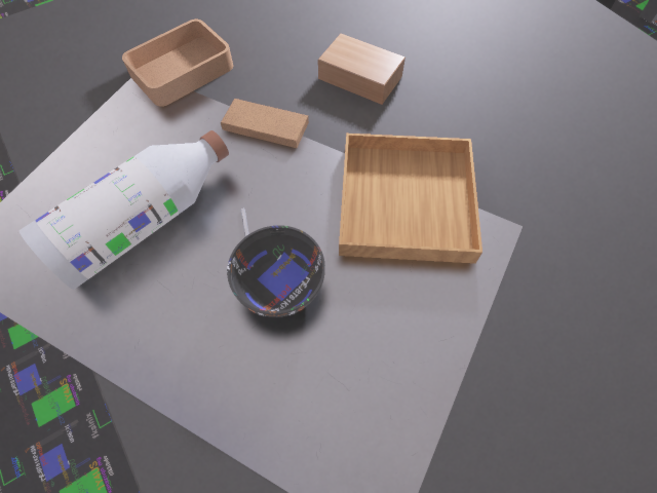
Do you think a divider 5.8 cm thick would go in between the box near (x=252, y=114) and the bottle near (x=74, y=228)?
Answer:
no
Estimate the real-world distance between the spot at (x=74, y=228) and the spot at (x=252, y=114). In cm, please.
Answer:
22.7
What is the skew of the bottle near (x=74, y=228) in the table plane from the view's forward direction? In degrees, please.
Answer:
47
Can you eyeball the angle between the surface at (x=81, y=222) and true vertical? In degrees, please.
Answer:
67
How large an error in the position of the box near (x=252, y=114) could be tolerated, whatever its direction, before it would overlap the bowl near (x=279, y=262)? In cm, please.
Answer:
12.3
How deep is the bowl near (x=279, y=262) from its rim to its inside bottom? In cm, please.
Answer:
3.1
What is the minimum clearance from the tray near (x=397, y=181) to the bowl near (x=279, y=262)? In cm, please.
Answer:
2.1
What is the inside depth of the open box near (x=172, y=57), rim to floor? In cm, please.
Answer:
2.4
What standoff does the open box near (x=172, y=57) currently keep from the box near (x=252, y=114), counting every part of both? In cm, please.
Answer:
5.4
